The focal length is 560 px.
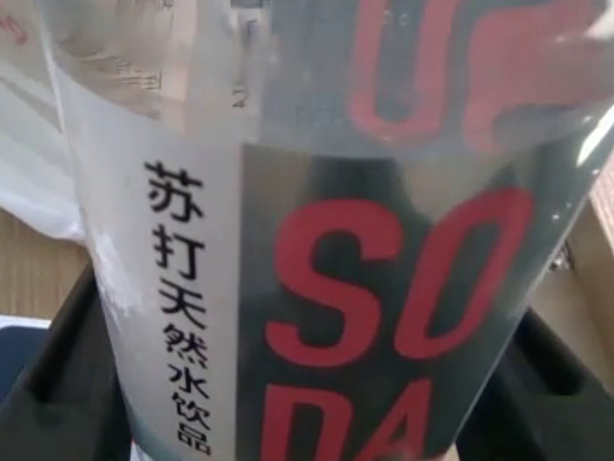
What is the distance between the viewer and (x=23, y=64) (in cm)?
27.5

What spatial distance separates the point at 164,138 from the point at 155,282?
0.060ft

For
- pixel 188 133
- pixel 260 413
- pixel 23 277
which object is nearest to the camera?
pixel 188 133

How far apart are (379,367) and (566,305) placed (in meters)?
0.27

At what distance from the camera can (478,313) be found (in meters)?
0.07

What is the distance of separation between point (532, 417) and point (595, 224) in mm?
236

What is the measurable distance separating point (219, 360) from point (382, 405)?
2.1cm

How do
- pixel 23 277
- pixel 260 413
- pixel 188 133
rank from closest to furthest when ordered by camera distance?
pixel 188 133 < pixel 260 413 < pixel 23 277

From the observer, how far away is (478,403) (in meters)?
0.09

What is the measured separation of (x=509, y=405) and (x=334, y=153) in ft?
0.17

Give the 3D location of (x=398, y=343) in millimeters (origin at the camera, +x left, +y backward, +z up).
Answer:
(-10, -64, -13)

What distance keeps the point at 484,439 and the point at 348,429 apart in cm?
2.7

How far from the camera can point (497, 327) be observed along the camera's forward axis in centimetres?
7.0

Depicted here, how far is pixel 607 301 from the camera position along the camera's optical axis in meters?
0.28

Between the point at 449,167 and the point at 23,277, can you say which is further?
the point at 23,277

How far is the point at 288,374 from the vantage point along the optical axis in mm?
65

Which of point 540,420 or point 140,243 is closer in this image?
point 140,243

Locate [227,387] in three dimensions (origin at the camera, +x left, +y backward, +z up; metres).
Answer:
(0.010, -0.067, -0.019)

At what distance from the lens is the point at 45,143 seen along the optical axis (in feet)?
0.91

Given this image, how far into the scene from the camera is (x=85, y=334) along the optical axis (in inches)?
3.54

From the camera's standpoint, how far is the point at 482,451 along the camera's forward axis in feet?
0.29

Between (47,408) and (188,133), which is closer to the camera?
(188,133)

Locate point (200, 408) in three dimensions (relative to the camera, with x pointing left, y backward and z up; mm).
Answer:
(14, -71, -23)
